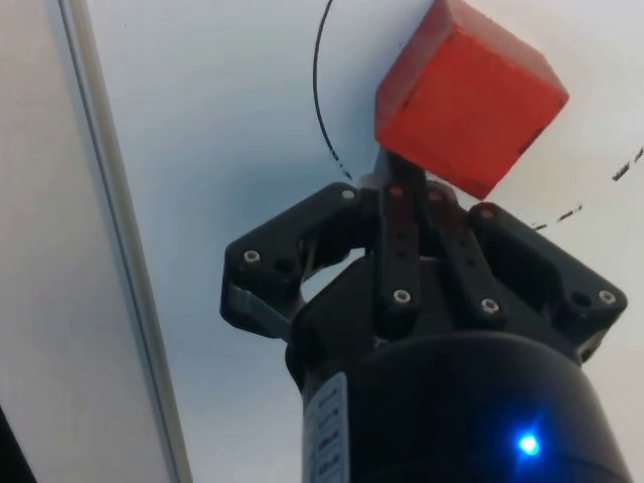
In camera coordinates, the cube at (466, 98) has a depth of 193 millimeters.
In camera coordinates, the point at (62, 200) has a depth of 318 millimeters.
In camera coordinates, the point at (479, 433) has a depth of 106 millimeters.
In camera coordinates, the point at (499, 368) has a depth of 118 millimeters.
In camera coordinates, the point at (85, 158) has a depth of 301 millimeters.
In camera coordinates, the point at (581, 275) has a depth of 170 millimeters.
